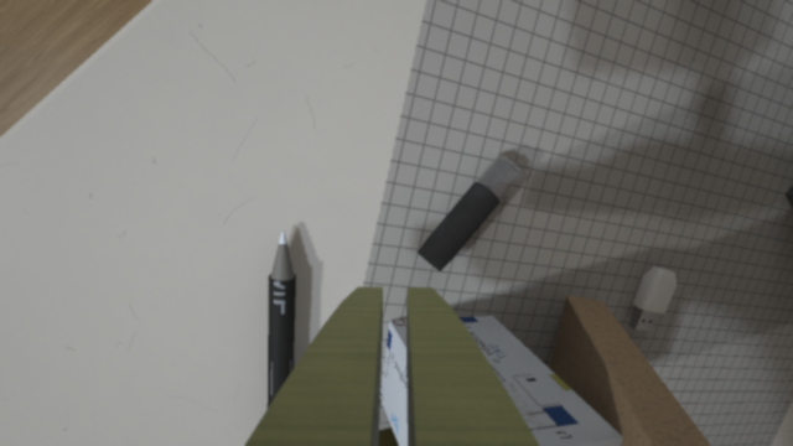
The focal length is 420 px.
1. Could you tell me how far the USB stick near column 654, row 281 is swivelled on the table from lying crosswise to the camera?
74 degrees
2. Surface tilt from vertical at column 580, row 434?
0 degrees
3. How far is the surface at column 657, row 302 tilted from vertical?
89 degrees
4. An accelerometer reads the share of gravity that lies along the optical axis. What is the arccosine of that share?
24 degrees
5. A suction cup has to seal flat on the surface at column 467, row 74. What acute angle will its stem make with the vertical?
0 degrees
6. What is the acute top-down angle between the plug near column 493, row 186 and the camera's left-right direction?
48 degrees
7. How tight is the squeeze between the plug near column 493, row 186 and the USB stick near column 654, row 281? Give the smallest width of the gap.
10.4 cm
